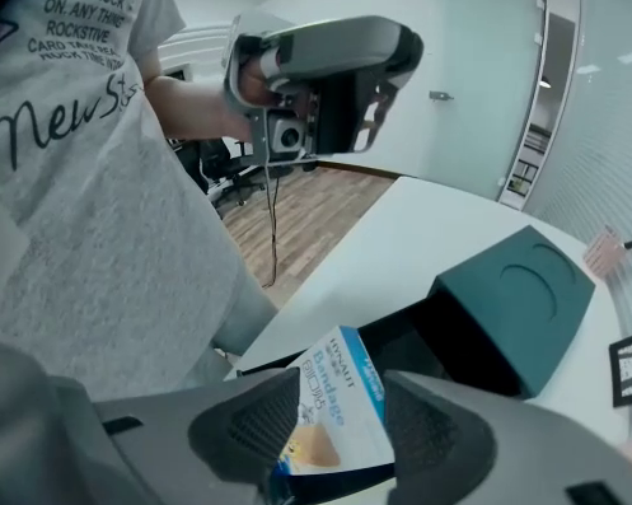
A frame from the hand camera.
For the point at (x=234, y=144) versus the point at (x=449, y=182), closer to the camera is the point at (x=449, y=182).
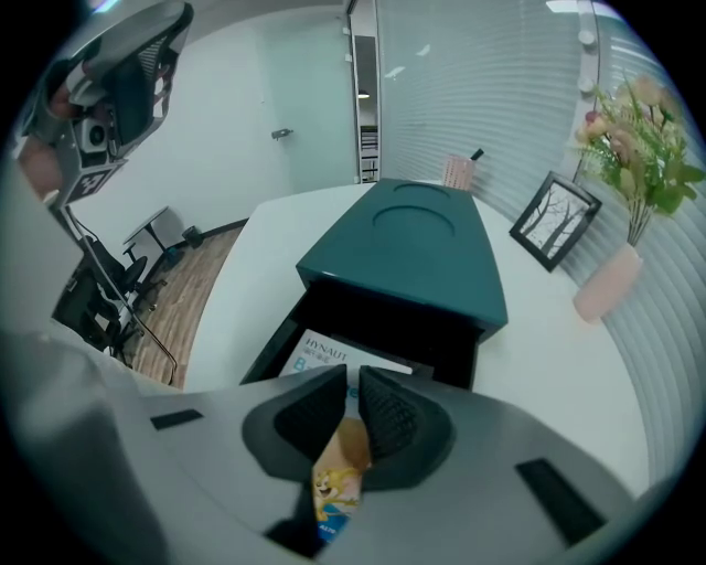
For the point at (x=346, y=137) versus the dark container located at (x=412, y=248), closer to the camera is the dark container located at (x=412, y=248).
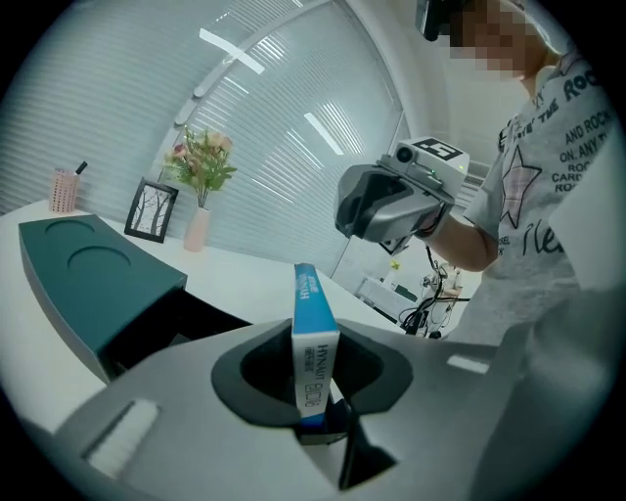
For the point at (x=368, y=262) versus the small blue-and-white package located at (x=315, y=328), closer to the camera is the small blue-and-white package located at (x=315, y=328).
